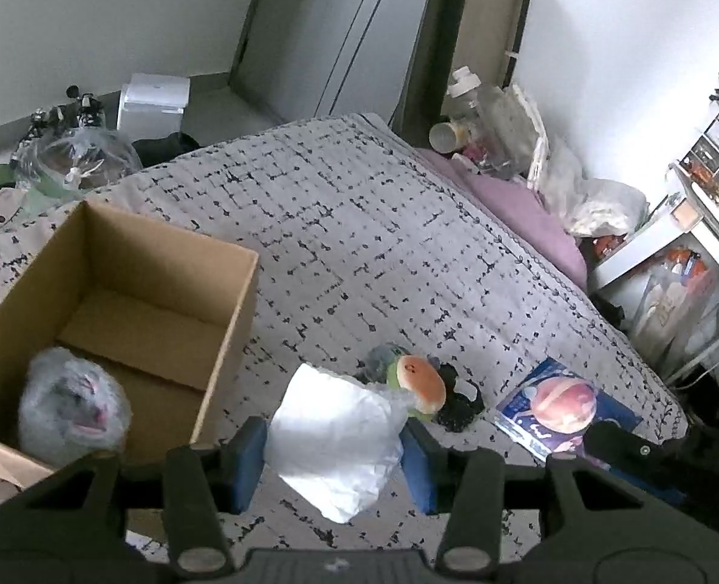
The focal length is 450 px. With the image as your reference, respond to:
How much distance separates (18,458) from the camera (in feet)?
0.539

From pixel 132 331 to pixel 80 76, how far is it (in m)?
1.181

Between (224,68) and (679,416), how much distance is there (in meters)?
1.700

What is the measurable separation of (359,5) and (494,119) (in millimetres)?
663

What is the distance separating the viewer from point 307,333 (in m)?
0.402

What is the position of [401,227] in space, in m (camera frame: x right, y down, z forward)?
(0.051, -0.079, 0.549)

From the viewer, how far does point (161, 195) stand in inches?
17.20

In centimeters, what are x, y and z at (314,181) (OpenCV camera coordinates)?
(-5.5, -13.7, 54.3)

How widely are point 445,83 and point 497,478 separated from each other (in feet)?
2.636

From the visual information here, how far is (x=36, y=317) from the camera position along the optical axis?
25.8 centimetres

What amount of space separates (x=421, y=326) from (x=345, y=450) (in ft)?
1.108

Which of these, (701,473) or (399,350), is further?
(399,350)

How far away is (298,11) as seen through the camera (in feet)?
4.115

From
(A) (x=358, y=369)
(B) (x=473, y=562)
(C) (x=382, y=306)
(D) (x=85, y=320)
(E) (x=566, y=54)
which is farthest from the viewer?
(E) (x=566, y=54)

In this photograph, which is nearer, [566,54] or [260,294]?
[260,294]

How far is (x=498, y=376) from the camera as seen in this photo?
1.473 ft

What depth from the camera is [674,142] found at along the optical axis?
2.565ft

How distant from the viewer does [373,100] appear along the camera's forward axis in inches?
49.26

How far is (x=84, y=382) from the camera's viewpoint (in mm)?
233

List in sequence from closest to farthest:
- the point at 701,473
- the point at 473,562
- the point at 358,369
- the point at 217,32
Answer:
the point at 473,562 → the point at 701,473 → the point at 358,369 → the point at 217,32

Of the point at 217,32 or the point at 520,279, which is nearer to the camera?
the point at 520,279

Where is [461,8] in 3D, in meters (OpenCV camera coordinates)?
(0.185, -0.502, 0.669)

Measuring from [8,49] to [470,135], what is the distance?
1.179 meters
